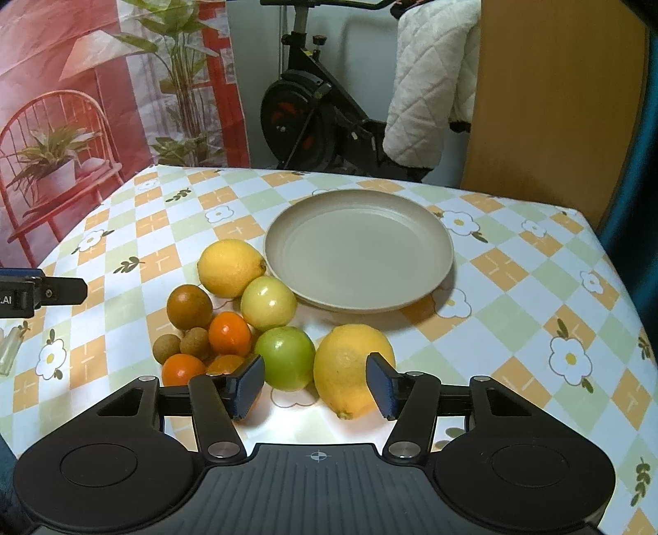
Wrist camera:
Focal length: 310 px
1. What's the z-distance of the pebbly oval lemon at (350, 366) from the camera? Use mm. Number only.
186
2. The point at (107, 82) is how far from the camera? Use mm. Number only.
605
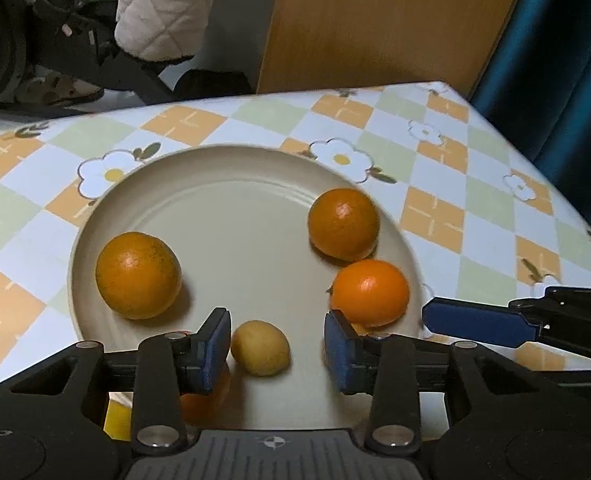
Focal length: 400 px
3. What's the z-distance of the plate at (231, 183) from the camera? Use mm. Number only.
265
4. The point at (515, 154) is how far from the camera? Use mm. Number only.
416
